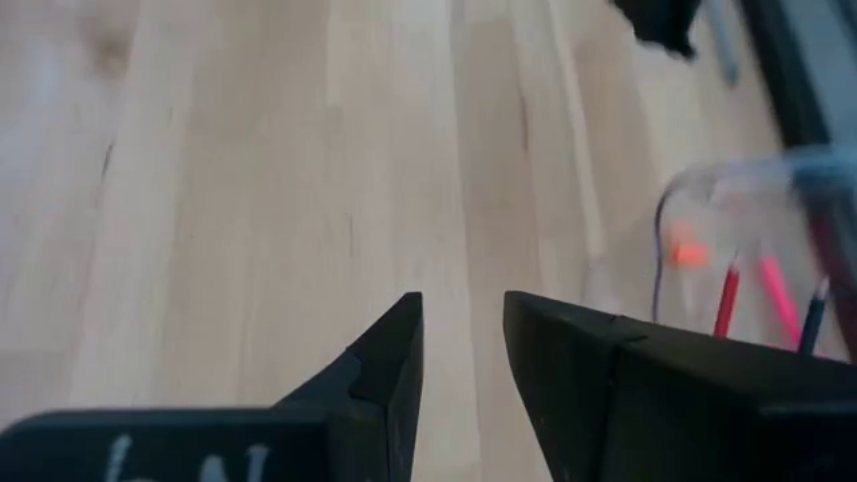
(1) Is the red stick at (733, 279) positioned less than 60cm from the arm's fingertips? Reply YES or NO.
Solution: YES
